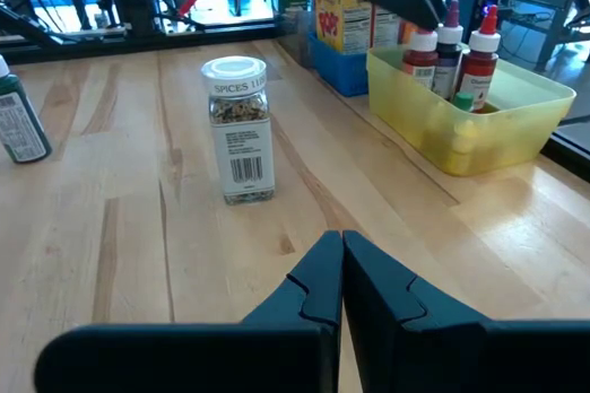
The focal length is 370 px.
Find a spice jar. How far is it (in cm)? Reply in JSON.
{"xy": [233, 72], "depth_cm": 24.4}
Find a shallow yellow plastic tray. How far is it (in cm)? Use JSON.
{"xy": [471, 143], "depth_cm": 30.9}
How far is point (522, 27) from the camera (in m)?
3.013
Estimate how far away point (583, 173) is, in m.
0.333
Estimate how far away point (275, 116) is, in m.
0.429
